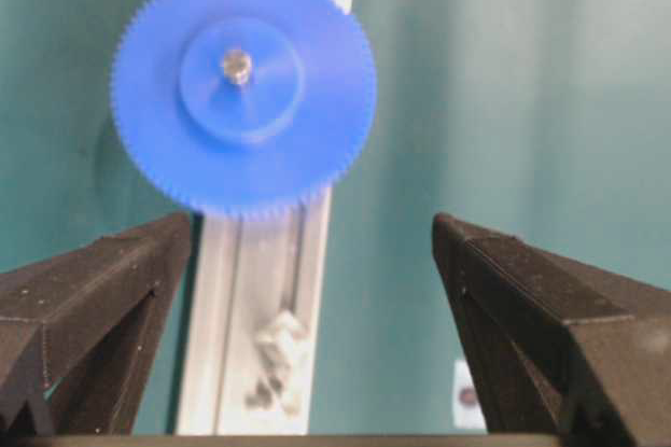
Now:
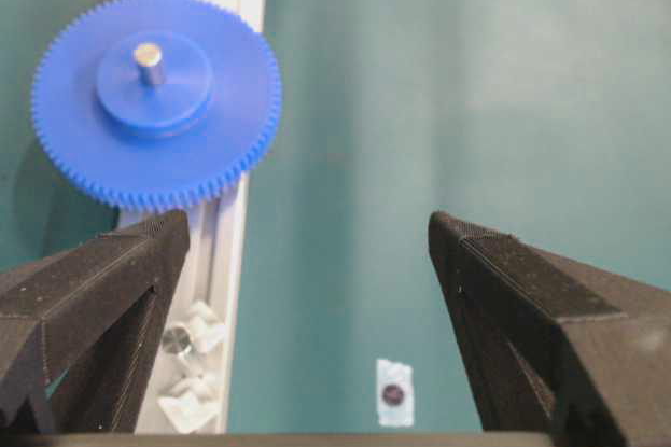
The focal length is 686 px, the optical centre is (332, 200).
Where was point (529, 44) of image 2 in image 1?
[656, 3]
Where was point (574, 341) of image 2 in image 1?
on the gripper
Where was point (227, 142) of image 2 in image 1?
[318, 151]
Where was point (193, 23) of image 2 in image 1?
[280, 2]
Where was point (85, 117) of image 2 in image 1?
[166, 118]
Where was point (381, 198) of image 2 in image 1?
[475, 189]
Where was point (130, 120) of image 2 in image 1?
[215, 128]
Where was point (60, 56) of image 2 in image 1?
[137, 43]
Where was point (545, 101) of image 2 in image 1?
[667, 75]
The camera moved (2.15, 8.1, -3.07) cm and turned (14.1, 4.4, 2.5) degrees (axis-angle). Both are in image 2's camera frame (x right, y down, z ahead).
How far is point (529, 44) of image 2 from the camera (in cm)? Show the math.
Match in image 1: (656, 3)
Lens distortion: small
With the camera's turn undone = (656, 3) rotated by (-14.1, -4.4, -2.5) degrees = (578, 169)
Parallax in y = 169 - 44 = 125 px
Pixels from centre = 169 - 200 = -31 px
Depth = (focal length * move down - pixels from centre * move ahead) / parallax = (686 * 8.1 - (-31) * (-3.07)) / 125 = (5556.6 - 95.17) / 125 = 5461.43 / 125 = 43.7 cm
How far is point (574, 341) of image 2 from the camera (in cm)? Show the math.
Match in image 1: it moves with the camera, so can't triangulate
Depth ~ 9.2 cm
